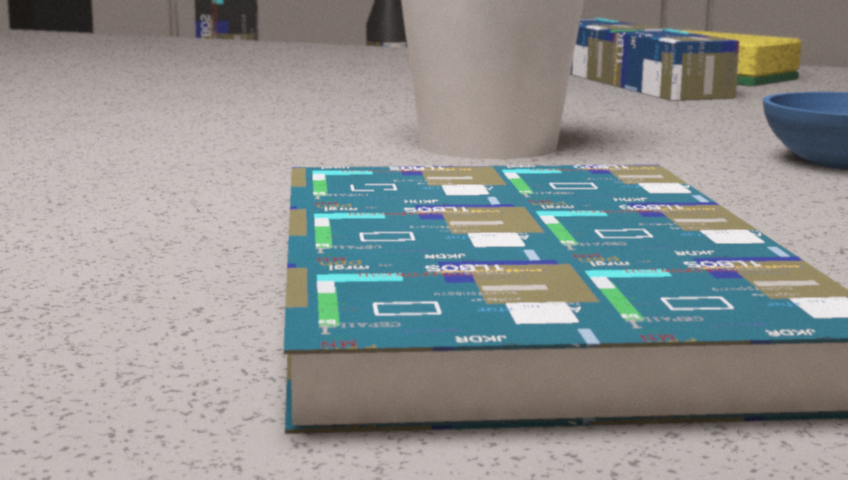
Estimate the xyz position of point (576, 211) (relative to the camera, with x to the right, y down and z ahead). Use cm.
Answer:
(4.5, -0.8, 36.3)

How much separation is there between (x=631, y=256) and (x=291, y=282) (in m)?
0.088

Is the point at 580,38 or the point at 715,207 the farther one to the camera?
the point at 580,38

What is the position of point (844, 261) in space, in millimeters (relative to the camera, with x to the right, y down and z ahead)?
(130, 7, 379)

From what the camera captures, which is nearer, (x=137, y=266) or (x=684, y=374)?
(x=684, y=374)

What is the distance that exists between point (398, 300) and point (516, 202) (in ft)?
0.356

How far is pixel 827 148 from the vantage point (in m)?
0.514

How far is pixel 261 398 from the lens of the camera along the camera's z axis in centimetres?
26.4

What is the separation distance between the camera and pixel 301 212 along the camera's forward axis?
35.7 centimetres

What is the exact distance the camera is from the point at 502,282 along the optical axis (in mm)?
289

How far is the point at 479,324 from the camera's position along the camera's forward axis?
0.258 metres

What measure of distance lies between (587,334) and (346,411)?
52 mm

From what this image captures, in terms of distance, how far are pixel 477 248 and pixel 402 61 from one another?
636 millimetres

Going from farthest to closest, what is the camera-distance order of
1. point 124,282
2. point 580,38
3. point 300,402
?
point 580,38, point 124,282, point 300,402

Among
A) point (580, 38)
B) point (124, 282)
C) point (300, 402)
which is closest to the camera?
point (300, 402)

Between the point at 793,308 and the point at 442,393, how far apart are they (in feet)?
0.270

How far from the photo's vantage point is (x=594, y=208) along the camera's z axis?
1.203ft

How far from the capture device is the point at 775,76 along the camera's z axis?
825mm

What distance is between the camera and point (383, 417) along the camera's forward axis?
0.248m

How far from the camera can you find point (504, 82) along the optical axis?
52.9cm

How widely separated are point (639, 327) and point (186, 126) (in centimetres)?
40.7

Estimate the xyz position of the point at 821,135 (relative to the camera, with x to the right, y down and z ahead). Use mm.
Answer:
(165, -43, 511)
